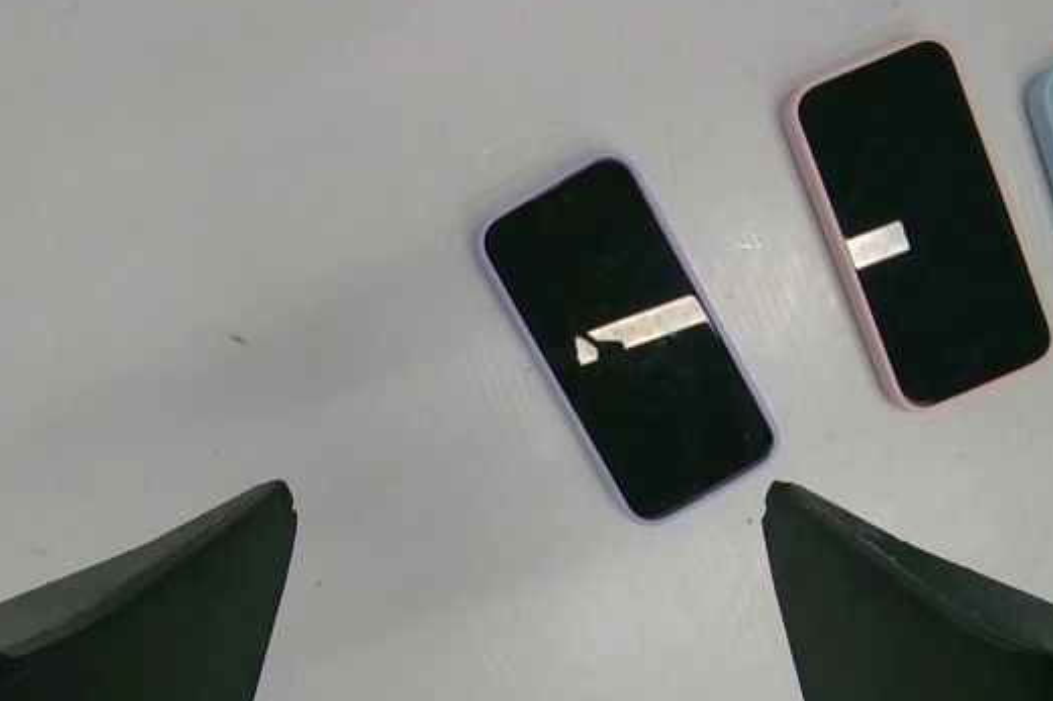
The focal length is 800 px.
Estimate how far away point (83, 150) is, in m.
0.333
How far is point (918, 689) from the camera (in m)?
0.090
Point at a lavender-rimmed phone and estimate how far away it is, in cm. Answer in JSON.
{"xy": [627, 336], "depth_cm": 33.5}
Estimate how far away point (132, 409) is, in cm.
34.4
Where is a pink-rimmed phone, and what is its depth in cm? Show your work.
Pixel: (916, 219)
Opposite edges: (858, 65), (978, 387)
Span in the image = sqrt((978 - 858)^2 + (387 - 65)^2) = 344 px
Physical span ≈ 14.5 cm
Depth = focal length * physical span / span in the image = 800 * 14.5 / 344 = 33.7 cm
